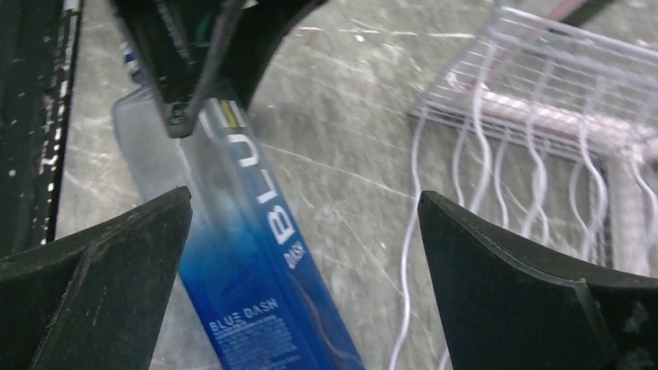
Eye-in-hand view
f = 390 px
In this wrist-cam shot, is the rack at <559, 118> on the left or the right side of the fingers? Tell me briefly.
From what I can see, right.
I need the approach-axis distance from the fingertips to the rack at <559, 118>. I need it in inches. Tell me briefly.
Around 7.2 inches forward.
